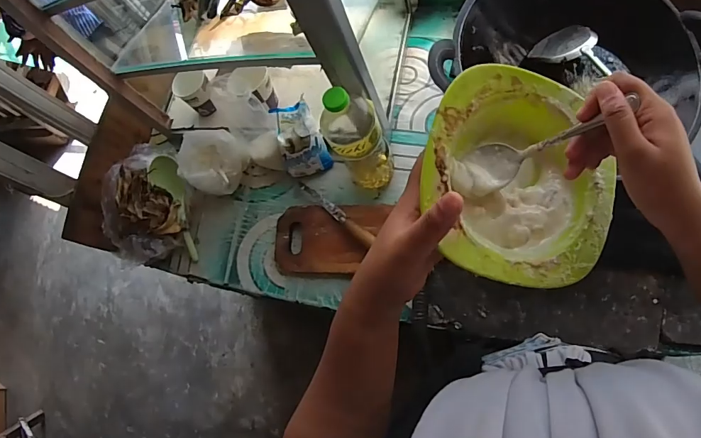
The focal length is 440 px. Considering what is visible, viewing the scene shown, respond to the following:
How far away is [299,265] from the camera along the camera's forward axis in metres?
0.731

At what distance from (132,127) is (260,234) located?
414 millimetres

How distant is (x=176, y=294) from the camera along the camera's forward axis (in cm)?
181.3

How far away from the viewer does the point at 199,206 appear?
843 mm

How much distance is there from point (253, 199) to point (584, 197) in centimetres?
60.5

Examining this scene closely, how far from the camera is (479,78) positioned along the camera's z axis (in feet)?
1.039

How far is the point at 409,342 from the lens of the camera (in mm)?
659

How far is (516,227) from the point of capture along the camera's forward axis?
0.340 metres

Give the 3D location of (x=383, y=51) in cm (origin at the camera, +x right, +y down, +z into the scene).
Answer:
(4.9, -30.1, 74.7)

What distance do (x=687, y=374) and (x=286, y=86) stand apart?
31.08 inches

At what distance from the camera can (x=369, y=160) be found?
0.725 meters

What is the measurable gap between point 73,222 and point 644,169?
92.8 centimetres

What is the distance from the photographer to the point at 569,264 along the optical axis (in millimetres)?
319

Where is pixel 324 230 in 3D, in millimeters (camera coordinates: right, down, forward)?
(-44, 20, 734)

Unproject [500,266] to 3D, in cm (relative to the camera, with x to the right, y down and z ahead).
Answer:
(11.1, 3.6, 31.0)

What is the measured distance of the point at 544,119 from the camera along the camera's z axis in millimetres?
342
